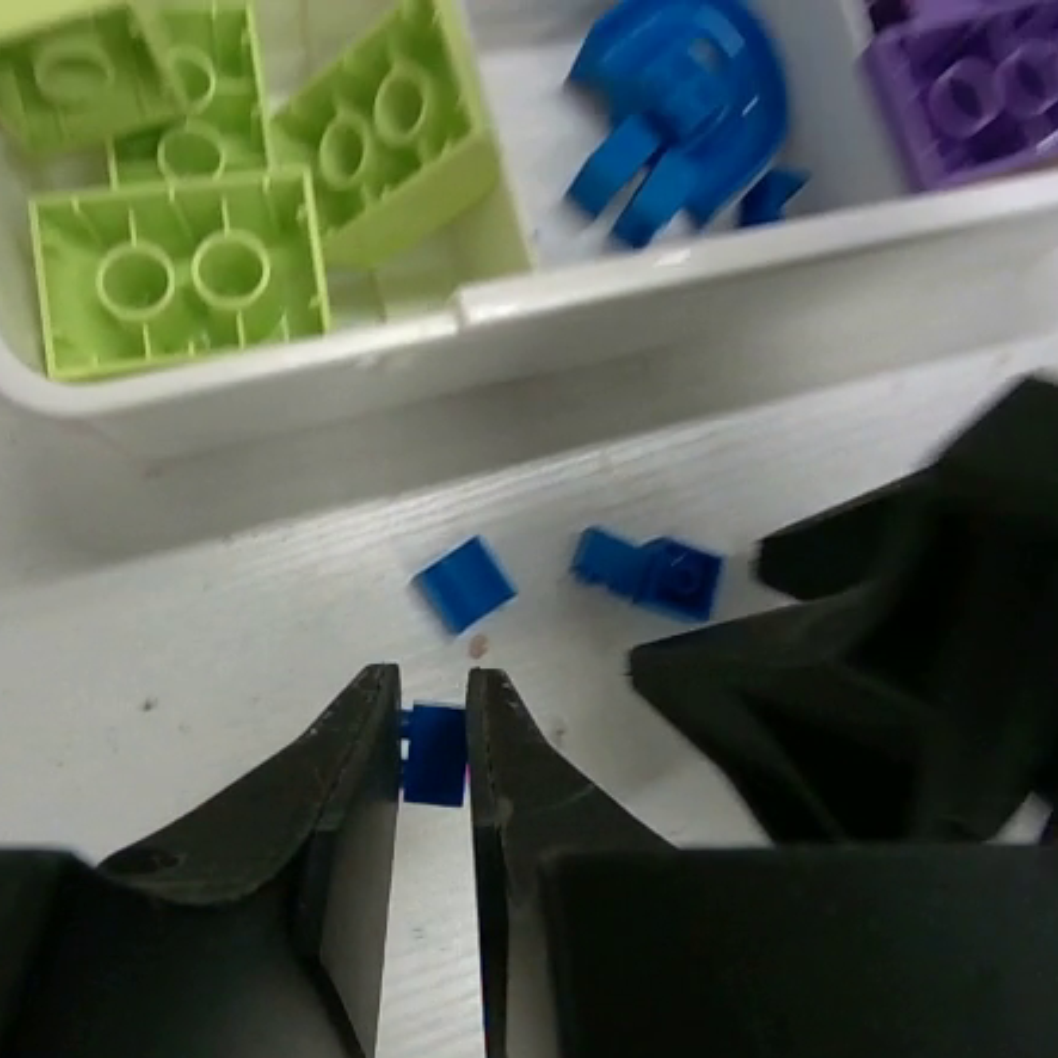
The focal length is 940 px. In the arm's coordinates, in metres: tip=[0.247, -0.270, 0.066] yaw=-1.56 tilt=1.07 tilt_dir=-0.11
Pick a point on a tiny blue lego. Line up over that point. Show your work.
Tiny blue lego: at (466, 586)
Where the gripper would land: (445, 689)
Gap right in the image ≈ 0.012 m
Gap up in the image ≈ 0.025 m
Image right, in the arm's axes = (cos(yaw), sin(yaw)) = (cos(-1.56), sin(-1.56)) = (0.011, -1.000)
Image up, in the arm's axes = (-sin(yaw), cos(yaw)) = (1.000, 0.011)
Move = gap right × image right + gap up × image up = 0.012 × (0.011, -1.000) + 0.025 × (1.000, 0.011) = (0.025, -0.012) m
New position = tip + move = (0.247, -0.270) + (0.025, -0.012) = (0.272, -0.282) m
Distance to move = √(0.025² + (-0.012)²) = 0.028 m
Lined up to begin with (within 0.02 m)? 0.028 ≥ 0.02, so no
